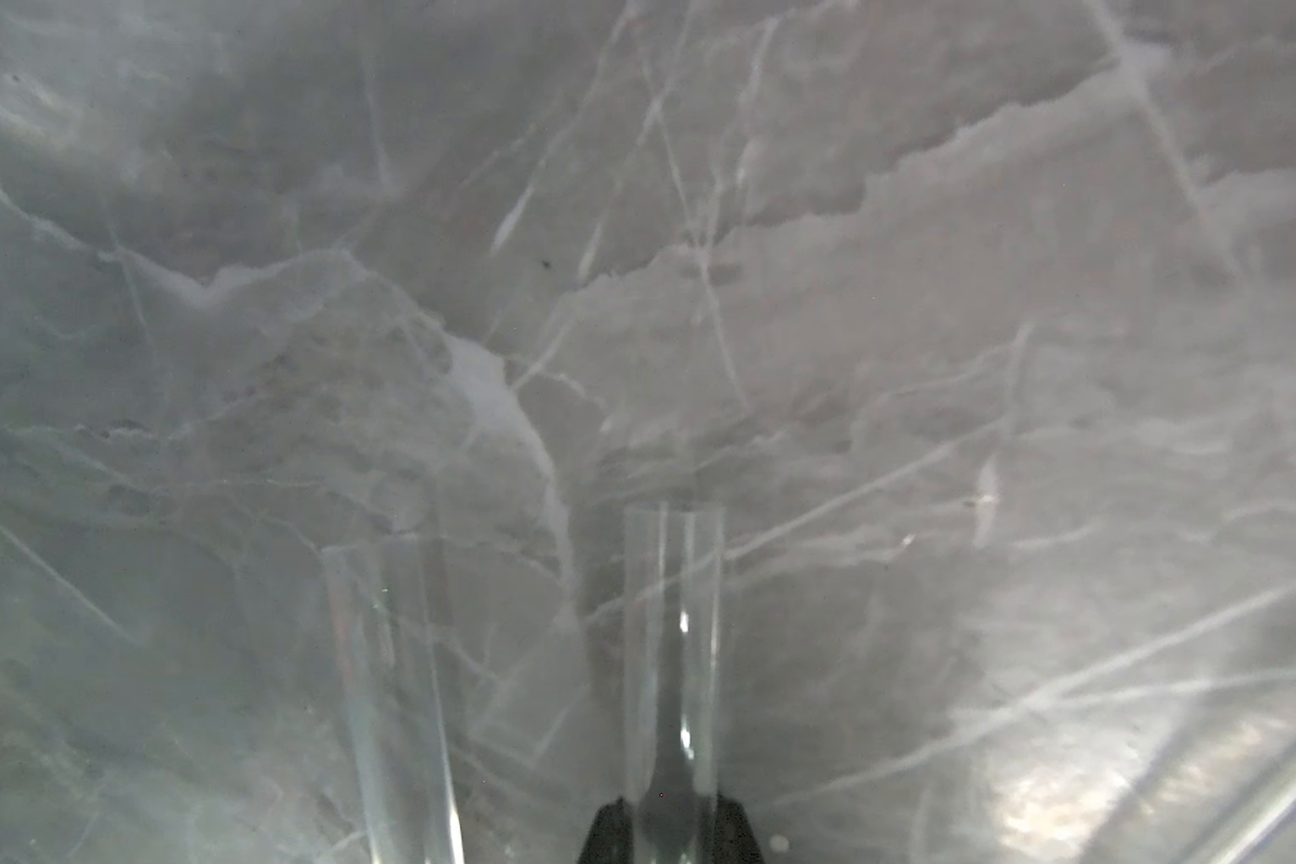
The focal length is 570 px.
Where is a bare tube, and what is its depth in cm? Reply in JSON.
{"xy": [675, 537], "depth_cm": 9.1}
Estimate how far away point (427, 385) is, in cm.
10.1
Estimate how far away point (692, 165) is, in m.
0.09
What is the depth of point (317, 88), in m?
0.10
